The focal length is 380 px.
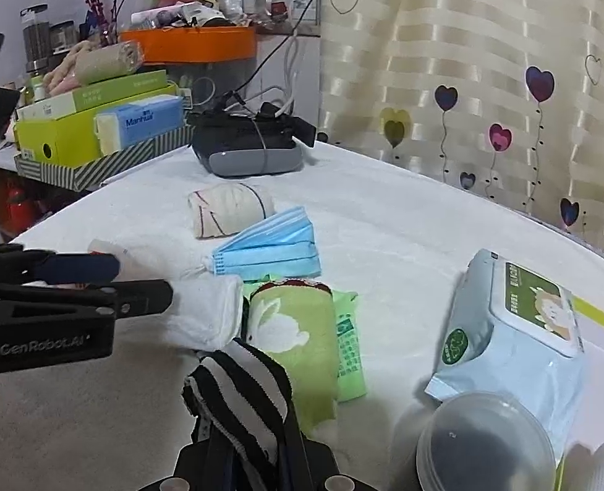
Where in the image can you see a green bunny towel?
[290, 335]

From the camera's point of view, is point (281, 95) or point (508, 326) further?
point (281, 95)

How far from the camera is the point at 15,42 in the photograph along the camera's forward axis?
750 millimetres

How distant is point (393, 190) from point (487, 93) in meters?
0.32

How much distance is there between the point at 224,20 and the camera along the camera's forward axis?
0.69 meters

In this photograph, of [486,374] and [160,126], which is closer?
[486,374]

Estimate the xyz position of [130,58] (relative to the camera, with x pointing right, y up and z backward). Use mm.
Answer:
(-303, 371, -608)

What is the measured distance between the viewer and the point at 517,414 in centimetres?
14.7

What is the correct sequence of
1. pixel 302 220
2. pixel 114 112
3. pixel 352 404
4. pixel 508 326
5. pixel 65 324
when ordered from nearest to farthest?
pixel 65 324, pixel 508 326, pixel 352 404, pixel 302 220, pixel 114 112

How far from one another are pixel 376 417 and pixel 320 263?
0.14 m

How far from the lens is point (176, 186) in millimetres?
456

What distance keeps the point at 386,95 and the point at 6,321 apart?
677 mm

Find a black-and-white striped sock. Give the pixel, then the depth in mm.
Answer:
(247, 403), 95 mm

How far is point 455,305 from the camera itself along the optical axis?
0.27 meters

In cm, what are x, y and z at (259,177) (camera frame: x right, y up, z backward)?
(-5.4, 9.0, -49.1)

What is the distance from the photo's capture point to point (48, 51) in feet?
2.71

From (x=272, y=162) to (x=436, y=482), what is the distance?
1.407ft

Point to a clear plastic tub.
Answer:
(488, 459)

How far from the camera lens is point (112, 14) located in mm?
779

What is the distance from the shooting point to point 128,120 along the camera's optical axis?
20.00 inches
